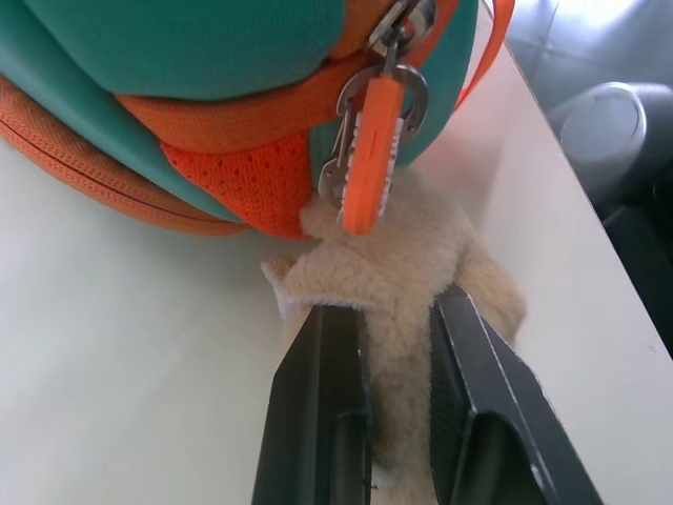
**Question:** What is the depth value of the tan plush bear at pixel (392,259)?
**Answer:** 83 mm

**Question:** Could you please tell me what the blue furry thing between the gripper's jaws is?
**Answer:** It's tan, not blue; it looks like a plush toy.

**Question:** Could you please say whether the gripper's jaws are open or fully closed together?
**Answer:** Open, with plush between them

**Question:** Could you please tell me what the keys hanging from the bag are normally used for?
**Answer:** Opening locks

